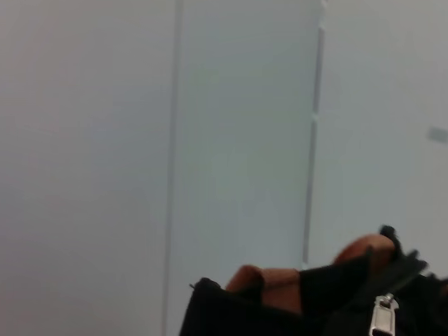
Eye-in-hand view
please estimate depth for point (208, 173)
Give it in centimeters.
63.7 cm
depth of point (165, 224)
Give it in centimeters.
57.3 cm
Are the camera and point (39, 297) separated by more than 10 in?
Yes
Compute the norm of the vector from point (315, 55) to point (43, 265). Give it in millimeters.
600 mm
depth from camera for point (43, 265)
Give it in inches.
17.1 in
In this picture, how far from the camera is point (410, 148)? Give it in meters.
0.801 m
